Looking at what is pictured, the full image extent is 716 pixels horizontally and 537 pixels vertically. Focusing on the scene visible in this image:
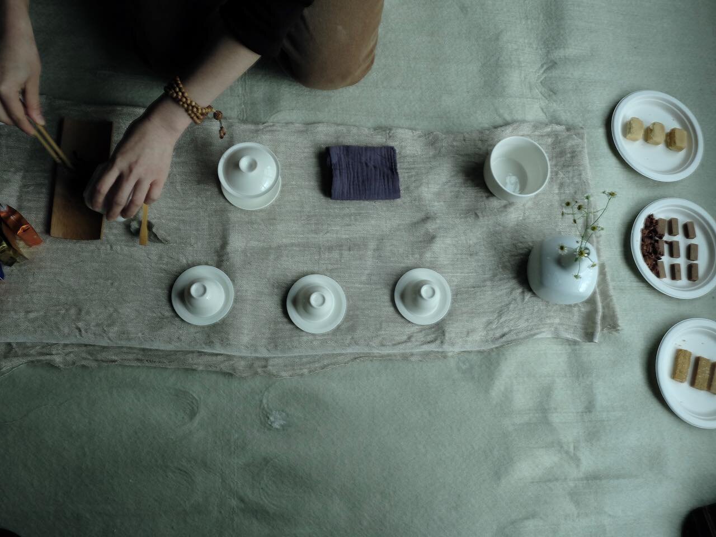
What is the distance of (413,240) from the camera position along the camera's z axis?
94 centimetres

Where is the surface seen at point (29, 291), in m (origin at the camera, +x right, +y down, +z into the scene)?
(-0.56, 0.04, 0.86)

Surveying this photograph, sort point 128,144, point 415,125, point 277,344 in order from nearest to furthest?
point 128,144
point 277,344
point 415,125

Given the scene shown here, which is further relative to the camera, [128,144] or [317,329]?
[317,329]

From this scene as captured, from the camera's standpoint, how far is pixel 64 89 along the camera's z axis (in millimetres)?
984

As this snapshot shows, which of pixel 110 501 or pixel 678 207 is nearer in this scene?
pixel 110 501

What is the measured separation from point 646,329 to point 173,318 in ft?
3.07

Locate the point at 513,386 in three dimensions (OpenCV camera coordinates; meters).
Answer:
(0.30, 0.23, 0.95)

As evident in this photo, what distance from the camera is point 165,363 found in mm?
884

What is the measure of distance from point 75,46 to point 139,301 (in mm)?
562

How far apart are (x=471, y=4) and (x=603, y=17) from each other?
1.13 feet

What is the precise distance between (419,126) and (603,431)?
72cm

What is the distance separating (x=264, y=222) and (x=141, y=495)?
1.71ft

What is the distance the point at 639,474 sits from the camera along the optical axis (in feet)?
3.08

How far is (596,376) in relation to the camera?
38.3 inches

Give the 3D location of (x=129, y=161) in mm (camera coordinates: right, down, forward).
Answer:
(-337, -157, 736)

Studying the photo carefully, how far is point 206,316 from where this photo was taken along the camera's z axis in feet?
2.82

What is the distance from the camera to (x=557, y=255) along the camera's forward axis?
0.87 meters

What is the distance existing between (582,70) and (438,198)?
0.52m

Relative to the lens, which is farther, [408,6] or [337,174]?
[408,6]

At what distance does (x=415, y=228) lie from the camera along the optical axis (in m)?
0.95

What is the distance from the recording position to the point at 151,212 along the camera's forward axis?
0.91 meters

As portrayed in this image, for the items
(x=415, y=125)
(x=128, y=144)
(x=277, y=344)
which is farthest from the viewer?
(x=415, y=125)
